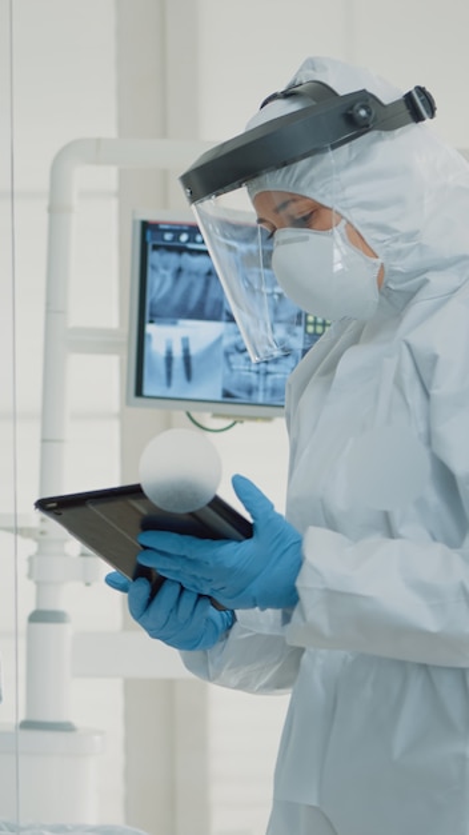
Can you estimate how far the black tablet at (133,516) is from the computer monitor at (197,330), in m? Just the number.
1.26

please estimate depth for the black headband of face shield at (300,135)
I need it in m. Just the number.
1.91

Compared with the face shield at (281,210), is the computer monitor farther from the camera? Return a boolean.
True

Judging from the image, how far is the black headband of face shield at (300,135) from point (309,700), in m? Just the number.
0.58

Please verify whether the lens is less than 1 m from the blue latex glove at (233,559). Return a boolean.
False

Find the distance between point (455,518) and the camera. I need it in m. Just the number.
1.83

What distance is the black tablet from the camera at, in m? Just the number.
1.77

